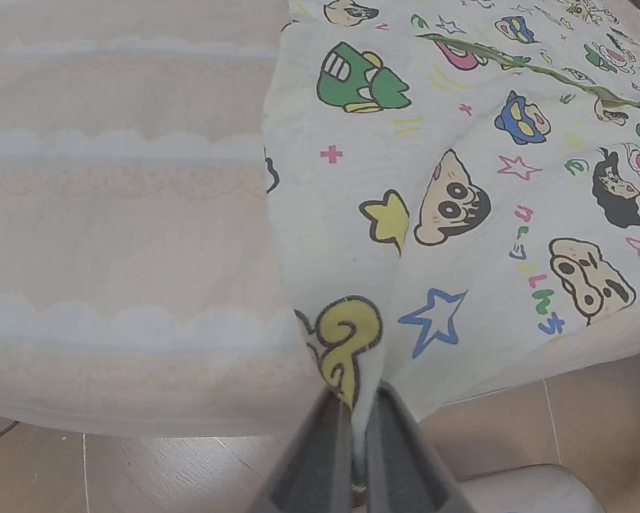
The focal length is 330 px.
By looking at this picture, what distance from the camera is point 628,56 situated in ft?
0.920

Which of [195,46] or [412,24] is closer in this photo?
[195,46]

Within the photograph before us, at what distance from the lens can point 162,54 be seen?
15.7 cm

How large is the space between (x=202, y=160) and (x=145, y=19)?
0.128 m

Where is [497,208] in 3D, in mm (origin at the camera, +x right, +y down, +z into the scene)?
(77, -20, 132)

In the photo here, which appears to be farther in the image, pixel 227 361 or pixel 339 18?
pixel 339 18

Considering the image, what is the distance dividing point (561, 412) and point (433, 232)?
680 mm

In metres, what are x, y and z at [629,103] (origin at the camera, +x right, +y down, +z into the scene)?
(0.281, -0.132, 0.206)

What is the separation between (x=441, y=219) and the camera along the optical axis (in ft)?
0.406

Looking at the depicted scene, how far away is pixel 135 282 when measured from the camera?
0.115 meters

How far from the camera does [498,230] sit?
12.5 cm

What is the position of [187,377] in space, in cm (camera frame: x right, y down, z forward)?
(-4.7, 4.3, 11.4)

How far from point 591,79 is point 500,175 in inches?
9.00

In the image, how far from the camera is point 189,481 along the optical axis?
0.435 meters

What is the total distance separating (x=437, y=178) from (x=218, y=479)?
516 mm

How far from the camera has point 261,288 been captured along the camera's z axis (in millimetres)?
121

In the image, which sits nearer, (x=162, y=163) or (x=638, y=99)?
(x=162, y=163)

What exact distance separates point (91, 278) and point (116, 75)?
0.362 ft

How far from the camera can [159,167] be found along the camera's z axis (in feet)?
0.432

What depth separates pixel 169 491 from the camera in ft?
1.391

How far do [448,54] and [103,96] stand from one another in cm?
19.5

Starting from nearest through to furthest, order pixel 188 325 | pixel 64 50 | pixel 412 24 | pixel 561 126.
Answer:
1. pixel 188 325
2. pixel 64 50
3. pixel 561 126
4. pixel 412 24

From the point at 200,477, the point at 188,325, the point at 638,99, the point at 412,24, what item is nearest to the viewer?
the point at 188,325
